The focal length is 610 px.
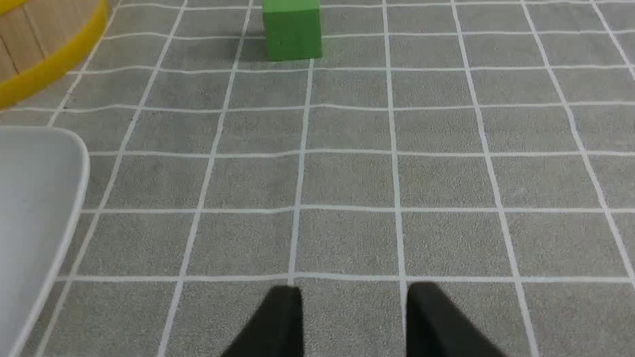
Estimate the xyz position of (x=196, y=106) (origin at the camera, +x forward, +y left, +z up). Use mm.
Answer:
(367, 72, 43)

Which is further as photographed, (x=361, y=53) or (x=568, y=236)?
(x=361, y=53)

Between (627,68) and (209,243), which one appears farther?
(627,68)

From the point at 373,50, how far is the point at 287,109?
0.082m

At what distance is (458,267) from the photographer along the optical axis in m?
0.271

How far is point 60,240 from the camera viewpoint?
0.867 ft

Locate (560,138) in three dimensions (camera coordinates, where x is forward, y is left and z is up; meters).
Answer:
(0.330, -0.131, 0.022)

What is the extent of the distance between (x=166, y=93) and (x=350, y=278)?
0.180 metres

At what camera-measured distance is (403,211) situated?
0.296 meters

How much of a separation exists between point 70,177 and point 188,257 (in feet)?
0.225

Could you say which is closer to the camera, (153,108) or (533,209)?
(533,209)

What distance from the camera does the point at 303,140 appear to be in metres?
0.339

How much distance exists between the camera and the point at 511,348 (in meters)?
0.241

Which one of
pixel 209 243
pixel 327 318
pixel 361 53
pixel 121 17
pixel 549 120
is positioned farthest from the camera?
pixel 121 17

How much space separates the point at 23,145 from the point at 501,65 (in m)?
0.279

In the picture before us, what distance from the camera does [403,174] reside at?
1.033 ft

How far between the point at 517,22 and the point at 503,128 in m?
0.122

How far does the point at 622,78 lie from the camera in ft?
1.209

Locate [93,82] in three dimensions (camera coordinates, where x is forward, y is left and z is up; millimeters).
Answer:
(391, 141, 60)

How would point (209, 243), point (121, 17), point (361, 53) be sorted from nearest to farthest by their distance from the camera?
1. point (209, 243)
2. point (361, 53)
3. point (121, 17)

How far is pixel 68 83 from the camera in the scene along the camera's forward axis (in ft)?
1.283

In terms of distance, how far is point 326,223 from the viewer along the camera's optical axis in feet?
0.960
